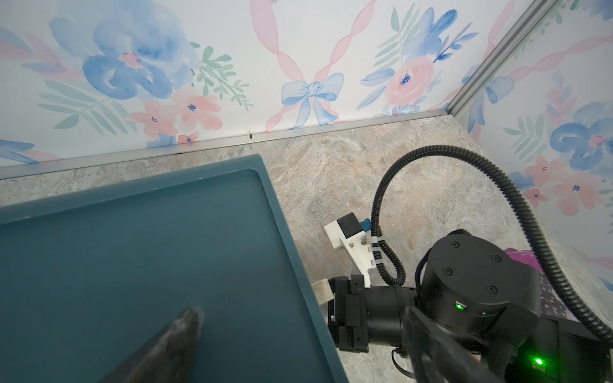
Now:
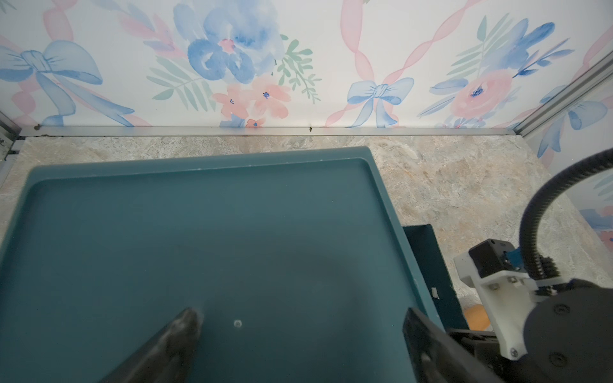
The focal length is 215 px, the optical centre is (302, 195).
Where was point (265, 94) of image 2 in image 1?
[191, 107]
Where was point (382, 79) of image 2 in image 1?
[311, 78]
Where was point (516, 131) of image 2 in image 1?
[448, 111]
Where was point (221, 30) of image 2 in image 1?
[119, 44]
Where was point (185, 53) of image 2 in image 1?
[81, 72]
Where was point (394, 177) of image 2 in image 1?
[339, 172]
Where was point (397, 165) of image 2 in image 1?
[341, 160]
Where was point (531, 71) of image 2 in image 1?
[447, 55]
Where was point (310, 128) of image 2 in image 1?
[251, 135]
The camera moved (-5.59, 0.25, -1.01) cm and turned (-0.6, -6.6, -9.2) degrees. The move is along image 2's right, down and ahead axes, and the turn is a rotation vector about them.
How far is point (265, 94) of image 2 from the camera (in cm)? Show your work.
Match in image 1: (191, 107)
Lens distortion: small, but non-square pixels can throw off triangulation
Depth ≈ 40.3 cm
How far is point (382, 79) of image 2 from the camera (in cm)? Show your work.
Match in image 1: (311, 78)
Lens distortion: small, but non-square pixels can throw off triangulation
Depth ≈ 42.2 cm
